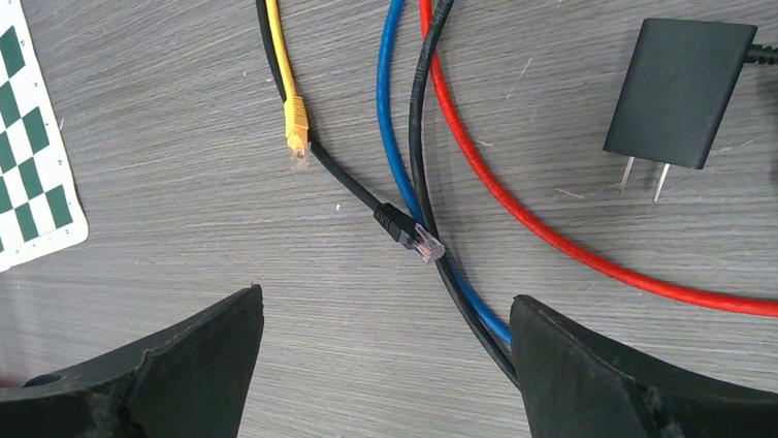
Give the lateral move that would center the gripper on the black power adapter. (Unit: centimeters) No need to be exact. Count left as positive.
-11
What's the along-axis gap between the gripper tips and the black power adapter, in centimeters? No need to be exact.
7
